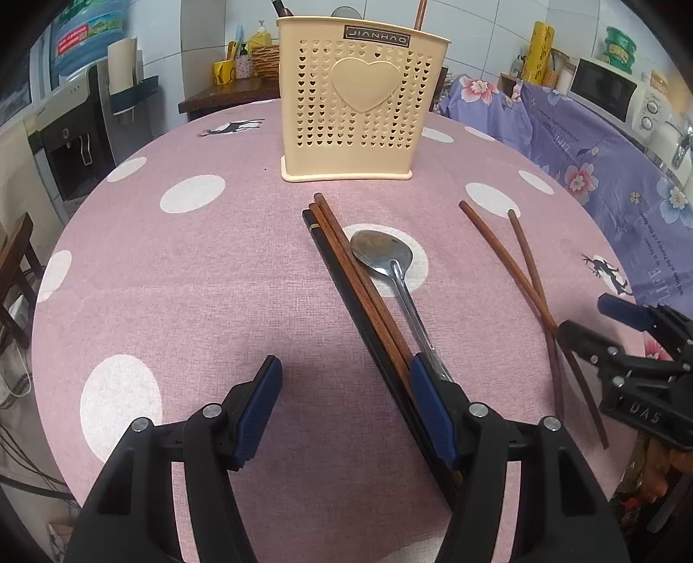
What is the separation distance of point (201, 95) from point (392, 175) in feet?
2.644

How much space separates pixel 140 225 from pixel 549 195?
535 millimetres

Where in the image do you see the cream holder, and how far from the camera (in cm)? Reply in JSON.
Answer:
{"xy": [362, 104], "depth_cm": 18.0}

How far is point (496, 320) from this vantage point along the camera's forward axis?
0.156 metres

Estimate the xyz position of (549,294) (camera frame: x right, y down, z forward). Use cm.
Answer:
(17.0, 0.3, 17.6)

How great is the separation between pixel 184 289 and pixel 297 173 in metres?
0.146

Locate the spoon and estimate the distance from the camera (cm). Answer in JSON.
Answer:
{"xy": [390, 264], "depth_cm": 15.7}

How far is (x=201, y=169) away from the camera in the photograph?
0.244 m

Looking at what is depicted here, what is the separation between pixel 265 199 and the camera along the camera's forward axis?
212mm

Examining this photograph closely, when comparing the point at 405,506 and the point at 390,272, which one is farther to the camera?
the point at 390,272

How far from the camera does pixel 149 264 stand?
0.517ft

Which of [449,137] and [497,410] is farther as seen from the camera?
[449,137]

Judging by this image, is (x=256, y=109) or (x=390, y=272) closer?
(x=390, y=272)

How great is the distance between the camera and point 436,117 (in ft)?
1.546

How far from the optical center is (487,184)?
28.0cm

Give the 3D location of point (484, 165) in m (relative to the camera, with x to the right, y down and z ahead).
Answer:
(0.203, -0.186, 0.324)

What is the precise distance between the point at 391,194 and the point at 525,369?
0.184 metres

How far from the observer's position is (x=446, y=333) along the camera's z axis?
0.147m

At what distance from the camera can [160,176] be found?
0.238 m

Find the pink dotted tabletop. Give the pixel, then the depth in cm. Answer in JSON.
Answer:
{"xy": [195, 282], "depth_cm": 15.2}
